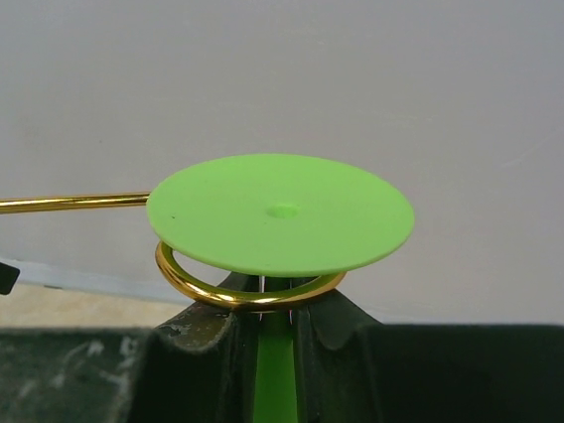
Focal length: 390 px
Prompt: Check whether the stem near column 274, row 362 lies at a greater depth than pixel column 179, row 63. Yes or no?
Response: No

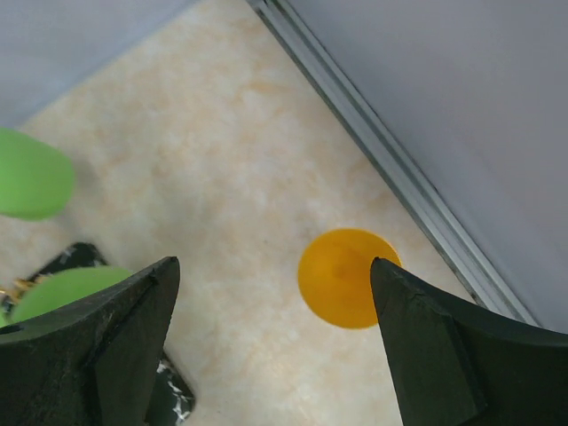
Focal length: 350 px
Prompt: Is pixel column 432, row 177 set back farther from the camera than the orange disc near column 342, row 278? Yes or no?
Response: Yes

